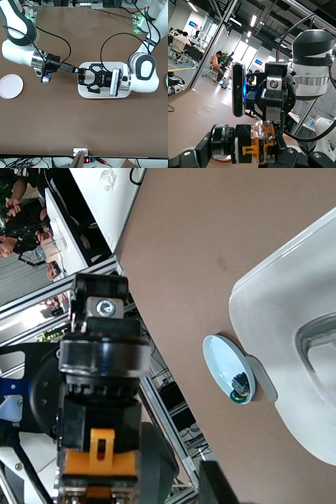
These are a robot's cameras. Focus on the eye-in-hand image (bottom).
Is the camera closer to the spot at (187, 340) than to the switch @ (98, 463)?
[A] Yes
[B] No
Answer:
[B] No
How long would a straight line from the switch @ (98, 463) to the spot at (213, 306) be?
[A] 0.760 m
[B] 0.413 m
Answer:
[A] 0.760 m
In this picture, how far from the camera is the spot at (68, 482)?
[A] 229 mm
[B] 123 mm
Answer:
[B] 123 mm
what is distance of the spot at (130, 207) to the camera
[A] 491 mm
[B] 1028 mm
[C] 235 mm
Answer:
[B] 1028 mm
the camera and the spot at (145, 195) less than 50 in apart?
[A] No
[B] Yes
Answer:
[B] Yes
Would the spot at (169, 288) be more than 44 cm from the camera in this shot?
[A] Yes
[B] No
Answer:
[A] Yes
